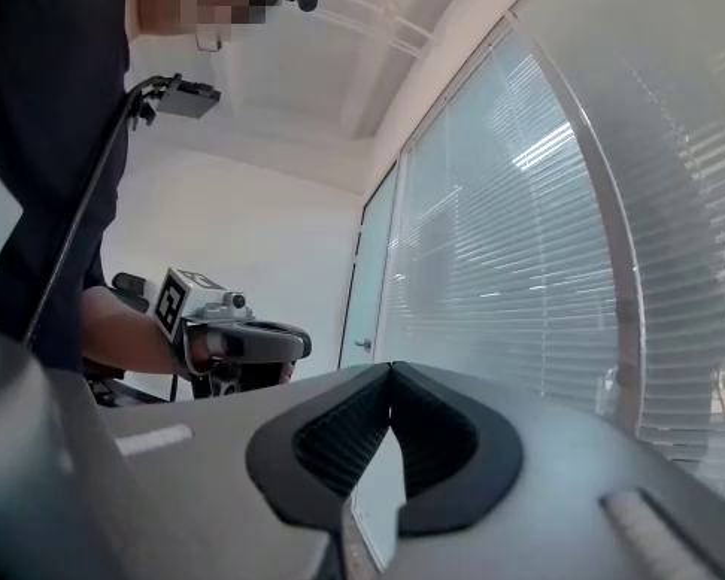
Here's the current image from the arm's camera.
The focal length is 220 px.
<question>how far between the spot at pixel (308, 55) and the spot at pixel (187, 267)
Answer in inches. Roughly is fine. Leave out the unit.</question>
<answer>83</answer>
<question>Compare the depth of the spot at pixel (437, 215) and the spot at pixel (360, 278). Which is farther?</question>
<answer>spot at pixel (360, 278)</answer>
<question>the depth at the spot at pixel (467, 234), in inches? Roughly is fine. Leave out the unit.</question>
<answer>24</answer>
<question>Please tell me the depth of the spot at pixel (548, 76) as seen from the camera. Answer in inches. Roughly is fine. Leave out the unit.</question>
<answer>11</answer>
